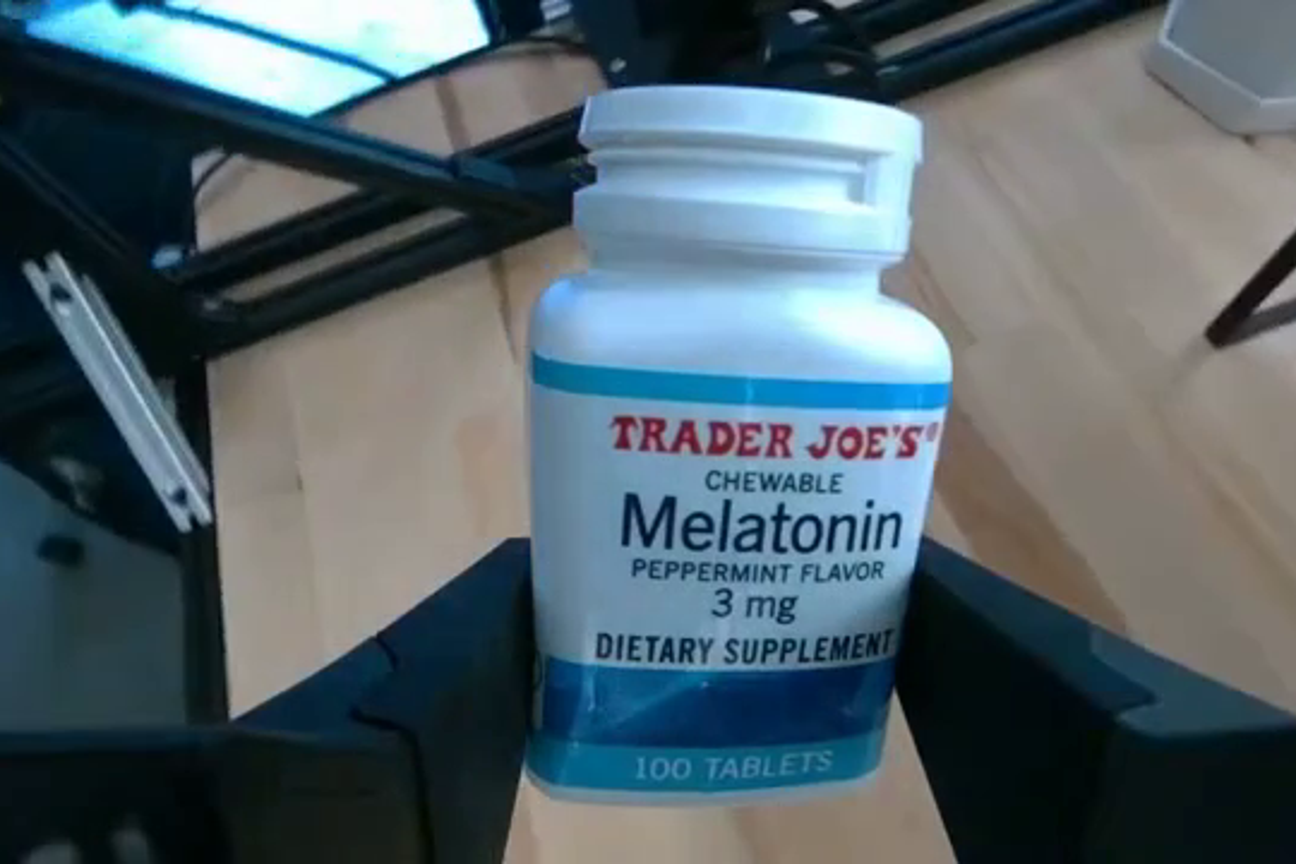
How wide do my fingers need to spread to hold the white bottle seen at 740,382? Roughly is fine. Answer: 44 mm
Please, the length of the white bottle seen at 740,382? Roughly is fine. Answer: 76 mm
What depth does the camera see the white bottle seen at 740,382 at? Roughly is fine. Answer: 78 mm
